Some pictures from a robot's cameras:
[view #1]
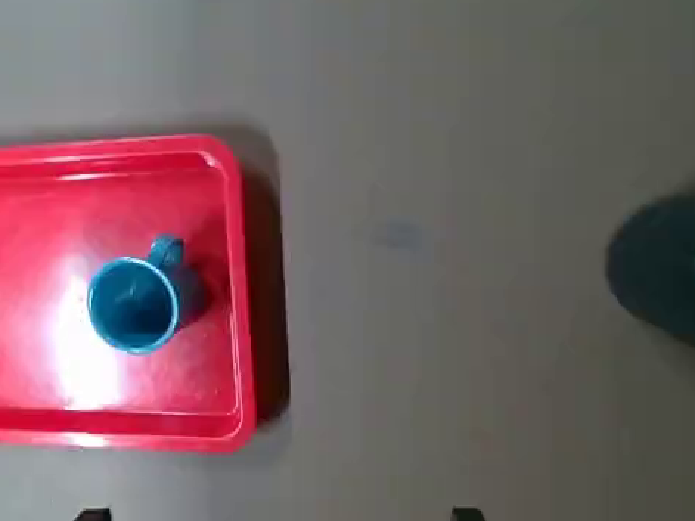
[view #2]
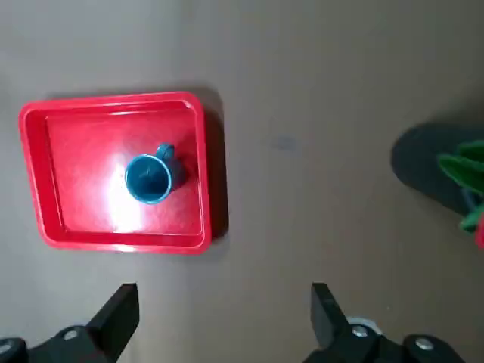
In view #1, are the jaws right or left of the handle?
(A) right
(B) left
(A)
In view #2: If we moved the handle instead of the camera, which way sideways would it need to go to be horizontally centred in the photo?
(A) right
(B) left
(A)
